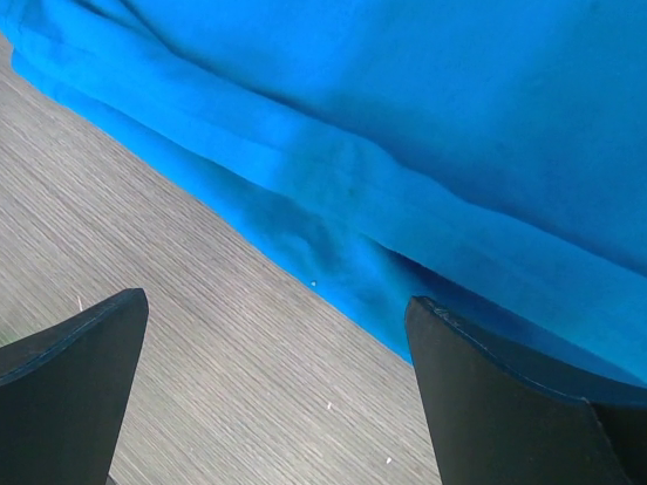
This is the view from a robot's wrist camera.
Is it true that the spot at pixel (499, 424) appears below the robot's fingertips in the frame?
yes
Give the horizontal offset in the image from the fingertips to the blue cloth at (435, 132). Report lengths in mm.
56 mm right
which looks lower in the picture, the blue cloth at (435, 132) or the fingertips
the fingertips
